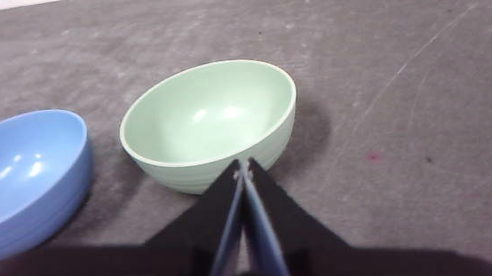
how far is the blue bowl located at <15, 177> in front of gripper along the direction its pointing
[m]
0.186 metres along the approach axis.
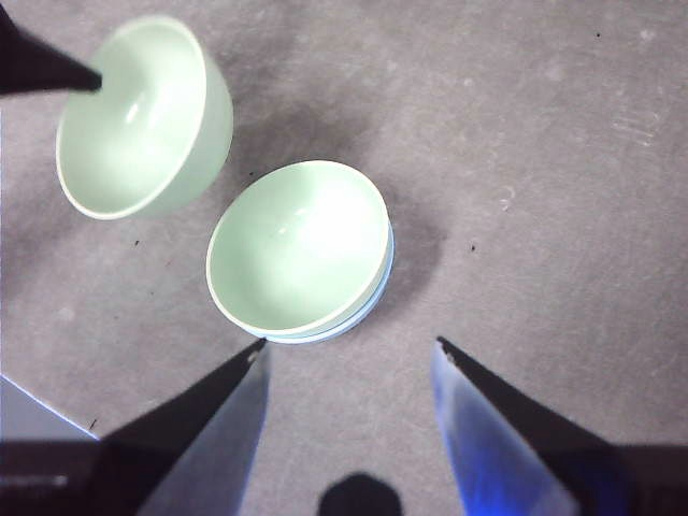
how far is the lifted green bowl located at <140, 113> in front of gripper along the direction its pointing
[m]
0.281 metres along the approach axis.
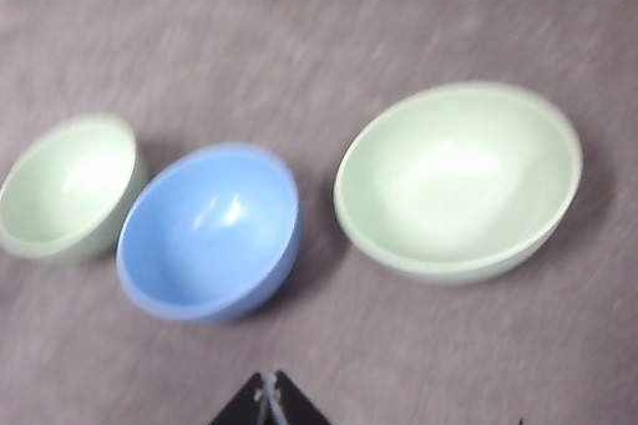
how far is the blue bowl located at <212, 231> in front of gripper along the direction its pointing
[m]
0.309 metres along the approach axis.
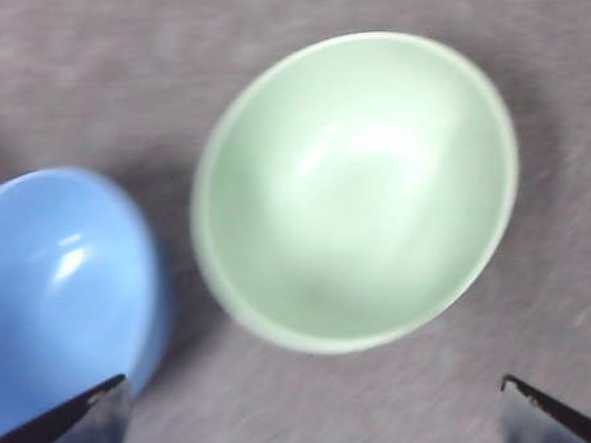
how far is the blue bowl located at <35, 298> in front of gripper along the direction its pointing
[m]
0.196 metres along the approach axis.
